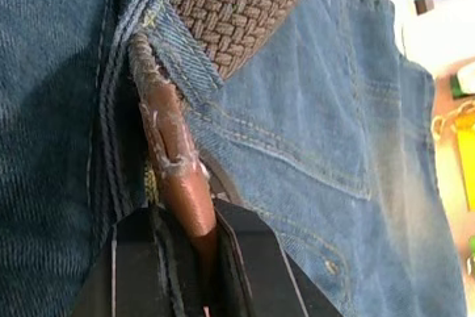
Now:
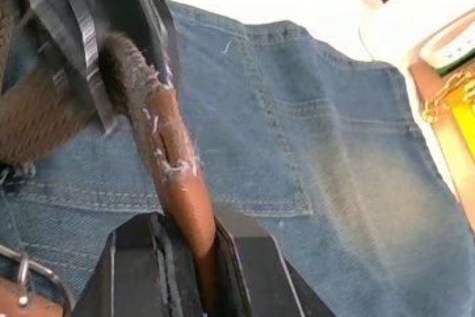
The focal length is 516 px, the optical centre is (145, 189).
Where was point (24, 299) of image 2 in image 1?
hidden
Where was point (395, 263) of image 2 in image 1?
[417, 267]
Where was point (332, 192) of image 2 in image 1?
[386, 182]
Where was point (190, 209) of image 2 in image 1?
moved
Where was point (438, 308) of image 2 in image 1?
out of view
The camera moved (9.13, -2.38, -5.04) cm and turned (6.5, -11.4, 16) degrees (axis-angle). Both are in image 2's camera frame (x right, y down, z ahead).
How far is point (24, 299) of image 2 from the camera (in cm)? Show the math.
Same point in image 1: hidden, so can't triangulate
Depth by eye: about 16.9 cm
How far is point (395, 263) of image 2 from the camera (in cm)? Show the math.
Same point in image 1: (417, 267)
Lens distortion: small
With the camera's turn undone = (417, 267) rotated by (-6.5, 11.4, -16) degrees = (594, 236)
Disparity in x = 594 - 395 = 199 px
Pixels from centre = 594 - 145 = 449 px
Depth = (focal length * move right - pixels from centre * move ahead) / disparity = (516 * 9.13 - 449 * (-5.04)) / 199 = (4711.08 - (-2262.96)) / 199 = 6974.04 / 199 = 35.0 cm
